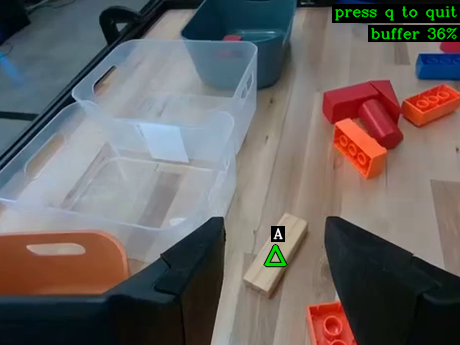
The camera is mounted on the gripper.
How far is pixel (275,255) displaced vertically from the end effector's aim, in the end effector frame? 4.0 in down
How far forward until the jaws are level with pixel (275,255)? 5.5 in
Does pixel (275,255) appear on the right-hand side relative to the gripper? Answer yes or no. yes
